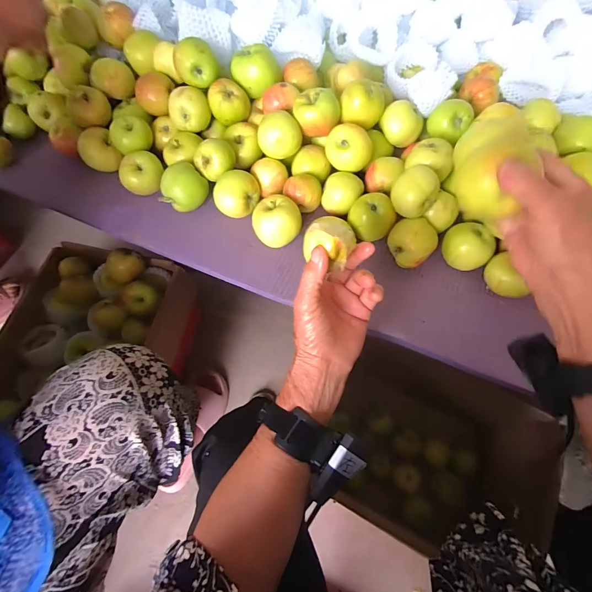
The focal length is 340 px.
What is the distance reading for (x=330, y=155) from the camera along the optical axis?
1.607ft

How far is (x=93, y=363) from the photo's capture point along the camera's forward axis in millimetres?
382

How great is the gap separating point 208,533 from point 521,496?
0.607 m

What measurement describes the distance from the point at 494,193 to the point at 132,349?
419 mm

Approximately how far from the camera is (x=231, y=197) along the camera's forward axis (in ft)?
1.582

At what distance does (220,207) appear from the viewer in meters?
0.487

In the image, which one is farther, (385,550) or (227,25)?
(385,550)

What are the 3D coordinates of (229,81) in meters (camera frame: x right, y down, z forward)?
(-0.101, -0.325, 0.512)

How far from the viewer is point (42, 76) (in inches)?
23.55

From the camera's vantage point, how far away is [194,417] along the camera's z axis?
21.13 inches

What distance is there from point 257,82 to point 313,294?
1.330 ft

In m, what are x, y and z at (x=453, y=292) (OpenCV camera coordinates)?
(0.220, -0.005, 0.469)

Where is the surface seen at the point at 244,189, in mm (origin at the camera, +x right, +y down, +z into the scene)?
(-73, -151, 478)

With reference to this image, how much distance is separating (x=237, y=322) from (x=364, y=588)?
2.006ft

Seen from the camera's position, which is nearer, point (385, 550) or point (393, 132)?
point (393, 132)

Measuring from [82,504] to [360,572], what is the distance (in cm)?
57.1

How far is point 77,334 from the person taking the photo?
673mm

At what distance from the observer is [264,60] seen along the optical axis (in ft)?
1.675

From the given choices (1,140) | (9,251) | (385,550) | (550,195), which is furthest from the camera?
(9,251)

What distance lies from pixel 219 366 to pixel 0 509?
0.533 meters

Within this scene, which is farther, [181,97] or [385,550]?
[385,550]

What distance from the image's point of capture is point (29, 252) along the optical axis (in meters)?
1.062

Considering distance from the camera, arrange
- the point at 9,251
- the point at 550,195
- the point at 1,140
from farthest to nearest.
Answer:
the point at 9,251 > the point at 1,140 > the point at 550,195
